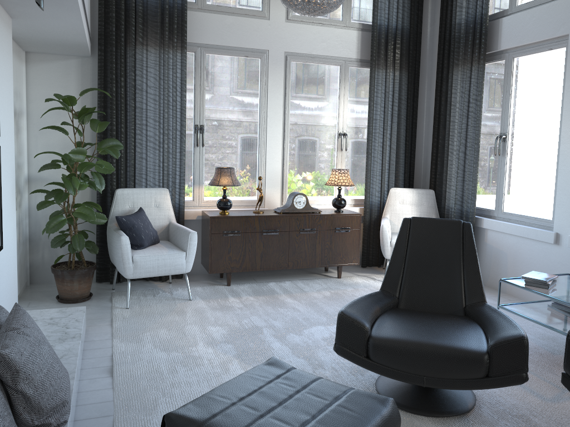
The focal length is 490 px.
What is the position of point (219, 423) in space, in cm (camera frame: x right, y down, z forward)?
(-19, 68, 145)

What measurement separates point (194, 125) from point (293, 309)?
1.87 m

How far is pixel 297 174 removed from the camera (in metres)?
4.81

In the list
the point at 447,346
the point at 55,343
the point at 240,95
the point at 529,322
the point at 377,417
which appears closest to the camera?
the point at 377,417

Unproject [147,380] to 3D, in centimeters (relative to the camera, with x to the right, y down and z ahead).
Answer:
(-69, 94, 248)

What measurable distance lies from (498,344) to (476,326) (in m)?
0.32

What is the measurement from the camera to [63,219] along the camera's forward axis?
3.43m

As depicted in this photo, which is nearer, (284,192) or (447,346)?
(447,346)

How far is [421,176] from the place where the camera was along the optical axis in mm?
5264

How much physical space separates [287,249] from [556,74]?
256 centimetres

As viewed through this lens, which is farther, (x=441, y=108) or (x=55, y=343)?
(x=441, y=108)

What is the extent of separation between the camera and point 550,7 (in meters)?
3.78

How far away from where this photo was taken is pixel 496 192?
436 cm

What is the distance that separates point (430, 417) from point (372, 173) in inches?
118

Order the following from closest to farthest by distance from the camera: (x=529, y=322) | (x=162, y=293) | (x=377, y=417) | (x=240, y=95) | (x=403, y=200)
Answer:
(x=377, y=417) < (x=529, y=322) < (x=162, y=293) < (x=240, y=95) < (x=403, y=200)

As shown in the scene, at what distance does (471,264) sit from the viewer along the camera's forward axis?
8.59ft

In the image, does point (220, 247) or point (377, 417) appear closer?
point (377, 417)

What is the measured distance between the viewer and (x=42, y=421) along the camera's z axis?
1.72 m

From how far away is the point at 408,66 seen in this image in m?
4.95

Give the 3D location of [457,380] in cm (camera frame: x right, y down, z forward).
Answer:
(73, 80, 210)

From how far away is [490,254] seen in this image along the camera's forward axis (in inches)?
173

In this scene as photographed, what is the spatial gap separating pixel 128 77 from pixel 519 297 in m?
3.73

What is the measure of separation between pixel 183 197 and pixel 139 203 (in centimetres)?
42
